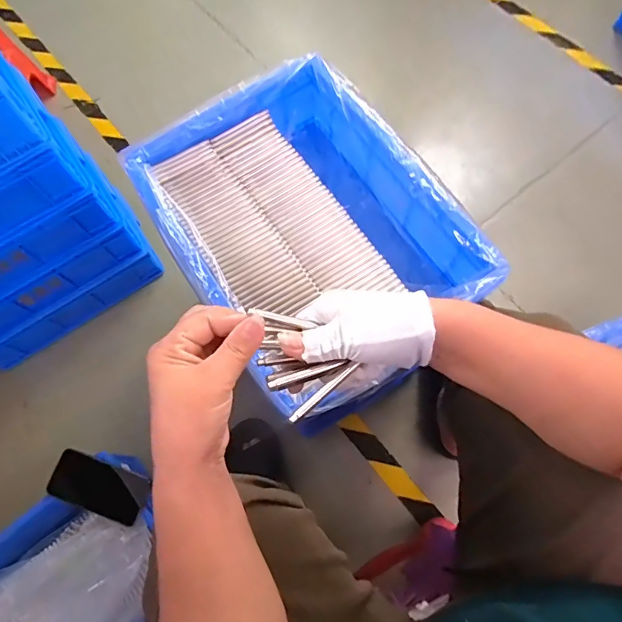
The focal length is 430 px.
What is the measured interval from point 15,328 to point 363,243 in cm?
70.5

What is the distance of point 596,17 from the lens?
112.7 cm

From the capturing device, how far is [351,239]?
0.562m

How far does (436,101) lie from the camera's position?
1127mm

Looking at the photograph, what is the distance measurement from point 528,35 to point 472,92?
18.7 cm

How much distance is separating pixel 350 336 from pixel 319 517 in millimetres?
573

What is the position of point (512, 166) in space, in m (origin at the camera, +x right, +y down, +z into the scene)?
(0.502, -0.359, 1.091)

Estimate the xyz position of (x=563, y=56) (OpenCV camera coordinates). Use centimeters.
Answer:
(60.4, -60.7, 105.6)

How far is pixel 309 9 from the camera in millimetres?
1436

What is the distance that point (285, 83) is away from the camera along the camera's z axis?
59.8 cm

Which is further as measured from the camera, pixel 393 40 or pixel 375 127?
pixel 393 40

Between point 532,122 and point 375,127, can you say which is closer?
point 375,127

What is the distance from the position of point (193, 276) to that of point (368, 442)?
0.502 m

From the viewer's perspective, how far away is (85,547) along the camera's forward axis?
2.172 feet

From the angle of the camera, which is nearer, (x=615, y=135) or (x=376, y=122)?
(x=376, y=122)

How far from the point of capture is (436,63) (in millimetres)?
1127

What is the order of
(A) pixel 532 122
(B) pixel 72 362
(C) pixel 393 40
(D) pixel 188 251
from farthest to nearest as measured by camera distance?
(C) pixel 393 40
(A) pixel 532 122
(B) pixel 72 362
(D) pixel 188 251

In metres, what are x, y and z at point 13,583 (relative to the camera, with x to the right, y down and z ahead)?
(-0.450, 0.412, 0.643)

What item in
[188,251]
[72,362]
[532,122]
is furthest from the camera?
[532,122]

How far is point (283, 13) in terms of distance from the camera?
147.7 centimetres

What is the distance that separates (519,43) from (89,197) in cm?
105.0

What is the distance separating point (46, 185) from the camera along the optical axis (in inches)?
24.96

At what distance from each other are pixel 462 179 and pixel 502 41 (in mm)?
372
